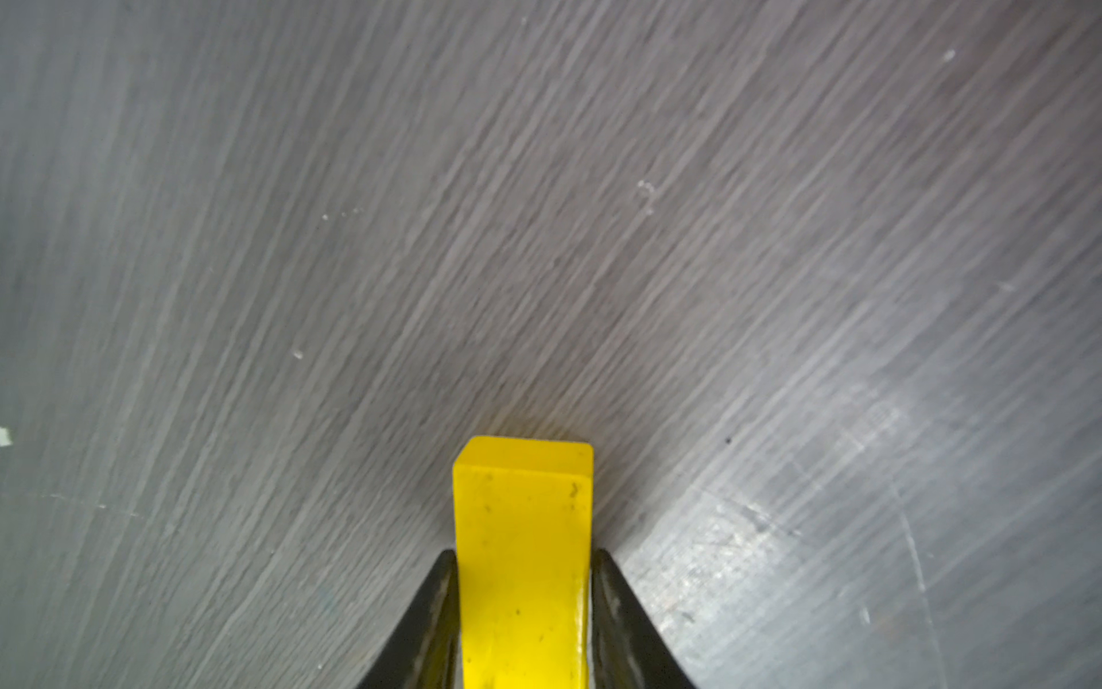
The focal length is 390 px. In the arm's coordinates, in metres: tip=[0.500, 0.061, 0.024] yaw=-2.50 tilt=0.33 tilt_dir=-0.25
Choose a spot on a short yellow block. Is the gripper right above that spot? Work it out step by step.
Short yellow block: at (522, 484)
Spot straight below the gripper: (536, 567)
Error right in the picture ≈ -0.001 m
Error up in the picture ≈ 0.026 m
Picture right, in the arm's axes = (cos(yaw), sin(yaw)) = (cos(-2.50), sin(-2.50)) = (-0.801, -0.598)
Picture up, in the arm's axes = (-sin(yaw), cos(yaw)) = (0.598, -0.801)
Move = error right * picture right + error up * picture up = -0.001 * (-0.801, -0.598) + 0.026 * (0.598, -0.801) = (0.016, -0.020) m
Goal = tip + move = (0.500, 0.061) + (0.016, -0.020) = (0.516, 0.041) m
Length of the move = sqrt(0.016^2 + (-0.020)^2) = 0.026 m
Lined up (within 0.02 m)? 0.026 >= 0.02, so no
